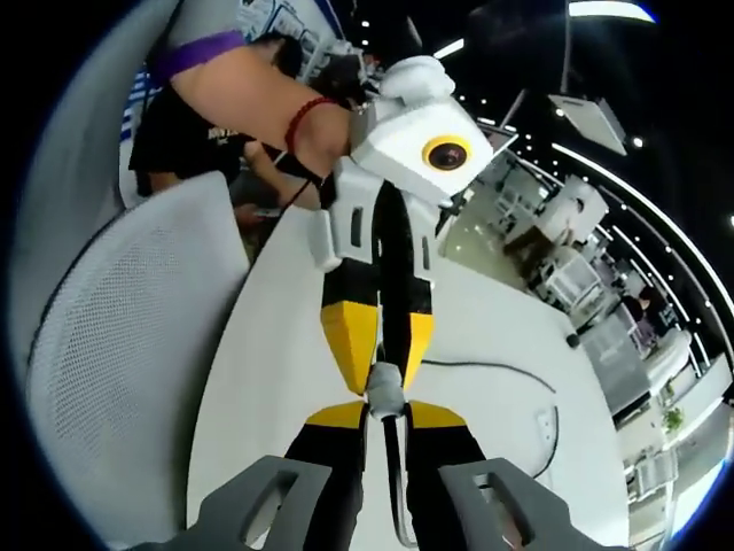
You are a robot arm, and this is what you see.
Input: Is pixel [462, 292] less than 9 in from the camera? (Y/N)
Output: N
Input: Tell me whether pixel [411, 94] is closer to the camera than pixel [247, 196]. (Y/N)
Output: Y
Input: In this image, which is closer: pixel [486, 102] or pixel [382, 404]?
Output: pixel [382, 404]
